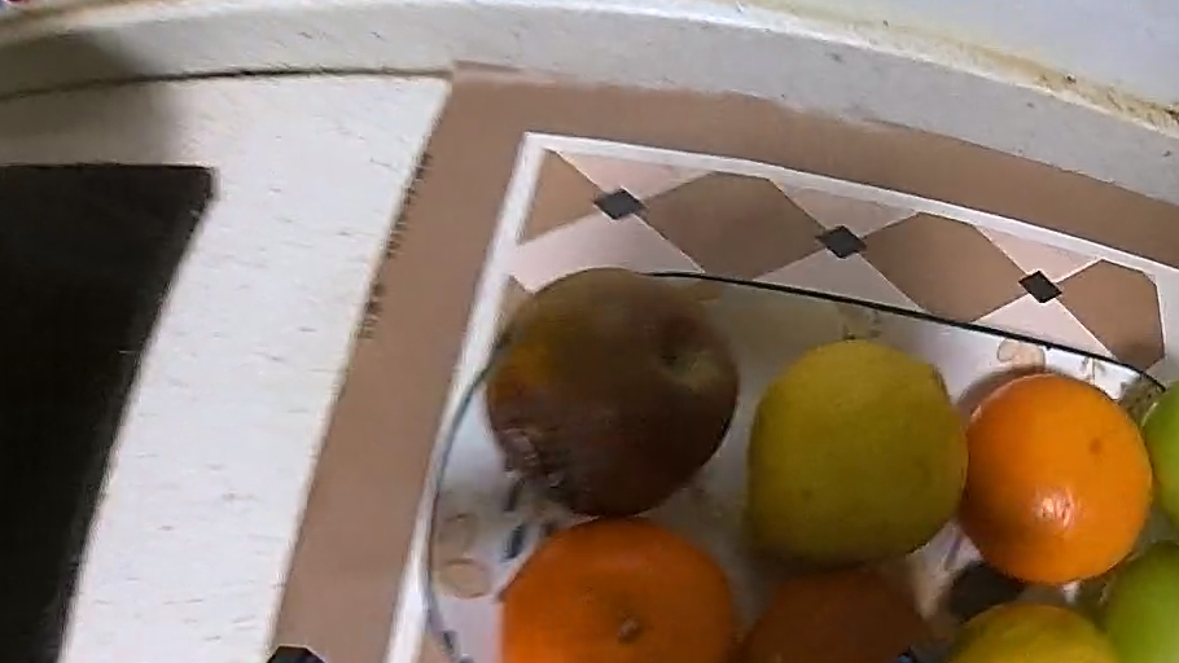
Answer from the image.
**Told to pick the object farther left in the photo, which should the robot choose: the brown apple @ (x=612, y=393) or the black stove @ (x=80, y=282)?**
The black stove

**A guess about which side of the brown apple @ (x=612, y=393) the black stove @ (x=80, y=282) is on turned out incorrect. Which side was guessed, right or left?**
Right

**Scanning the photo bottom row first and moving up, which gets encountered later, the brown apple @ (x=612, y=393) or the black stove @ (x=80, y=282)?**
The black stove

**In the OpenGL convention, where the camera looks down the negative z axis, which object has the more negative z value, the black stove @ (x=80, y=282) or the brown apple @ (x=612, y=393)?**
The black stove

